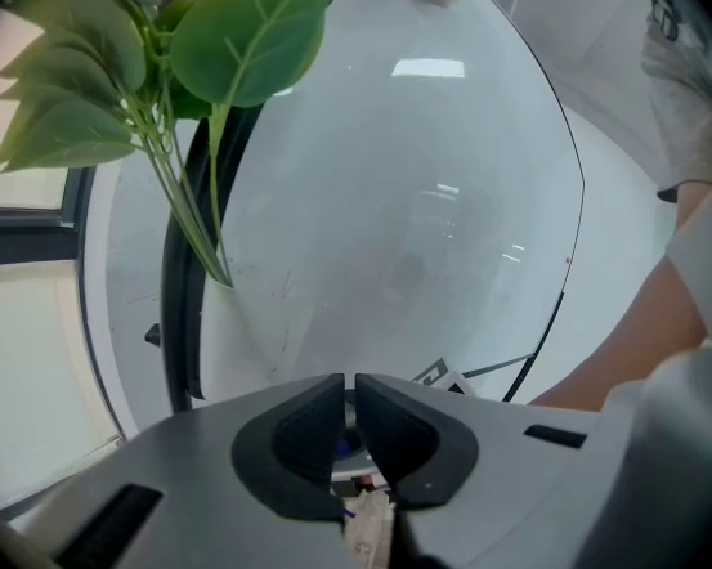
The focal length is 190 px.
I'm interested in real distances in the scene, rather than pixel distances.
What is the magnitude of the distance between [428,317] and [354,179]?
8.03 inches

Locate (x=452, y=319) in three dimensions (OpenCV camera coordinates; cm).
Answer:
(15.7, 5.8, 29.4)

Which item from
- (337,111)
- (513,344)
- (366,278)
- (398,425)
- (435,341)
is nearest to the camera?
(398,425)

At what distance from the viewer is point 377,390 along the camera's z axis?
84 millimetres

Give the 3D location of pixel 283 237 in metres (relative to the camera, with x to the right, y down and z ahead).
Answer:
(-0.060, -0.039, 0.153)

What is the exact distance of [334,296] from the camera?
0.19 metres

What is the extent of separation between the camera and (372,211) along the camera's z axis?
17.9 cm

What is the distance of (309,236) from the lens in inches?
6.39

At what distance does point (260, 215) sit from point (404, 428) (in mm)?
165

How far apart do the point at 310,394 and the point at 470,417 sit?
6.6 cm

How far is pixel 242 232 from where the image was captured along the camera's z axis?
0.14 metres

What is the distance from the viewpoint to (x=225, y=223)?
5.08 inches

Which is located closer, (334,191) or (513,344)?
(334,191)

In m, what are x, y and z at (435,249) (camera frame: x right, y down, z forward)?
(0.099, -0.044, 0.229)

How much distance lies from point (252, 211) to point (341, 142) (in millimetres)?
96

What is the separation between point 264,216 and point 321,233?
0.05 meters

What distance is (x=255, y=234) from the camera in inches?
5.63

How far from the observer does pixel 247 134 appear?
11.0 centimetres

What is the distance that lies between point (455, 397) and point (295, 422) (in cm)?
6.6

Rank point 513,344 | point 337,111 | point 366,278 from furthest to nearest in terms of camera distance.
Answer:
point 513,344 → point 366,278 → point 337,111

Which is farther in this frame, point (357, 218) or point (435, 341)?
point (435, 341)

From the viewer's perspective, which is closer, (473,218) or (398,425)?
(398,425)

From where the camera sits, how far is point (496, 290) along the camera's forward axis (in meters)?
0.33
